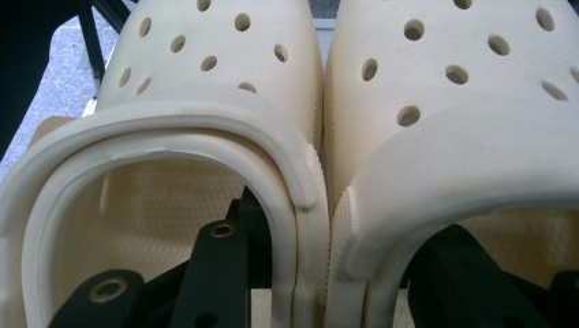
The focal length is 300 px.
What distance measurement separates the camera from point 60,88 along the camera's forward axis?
4.361 ft

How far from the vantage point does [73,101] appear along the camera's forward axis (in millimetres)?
1299

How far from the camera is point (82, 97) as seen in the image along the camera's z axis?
1.300m

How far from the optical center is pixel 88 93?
1304mm
